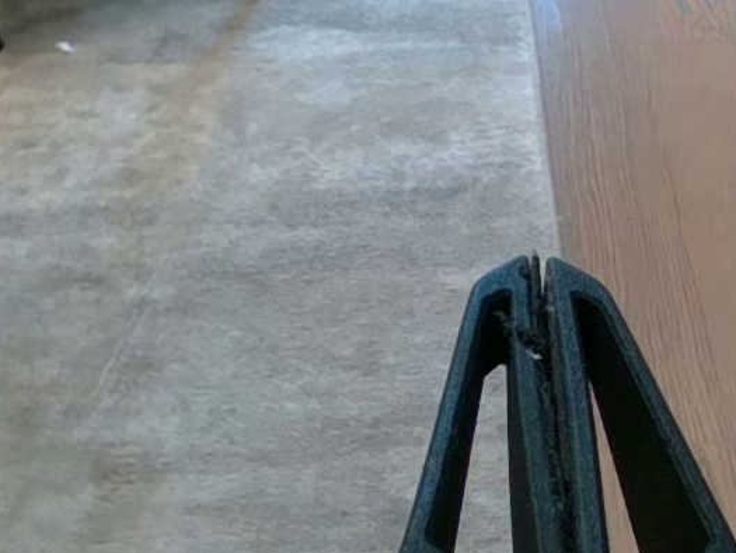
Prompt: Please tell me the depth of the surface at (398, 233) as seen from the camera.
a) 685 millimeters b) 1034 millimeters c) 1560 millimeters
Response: b)

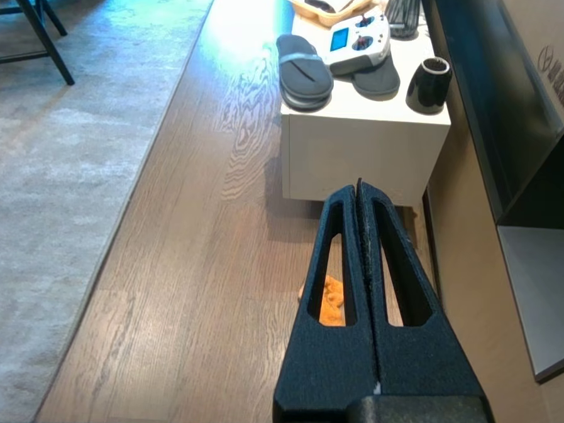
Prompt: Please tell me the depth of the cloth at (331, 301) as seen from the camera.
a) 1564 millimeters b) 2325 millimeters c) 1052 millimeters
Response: c)

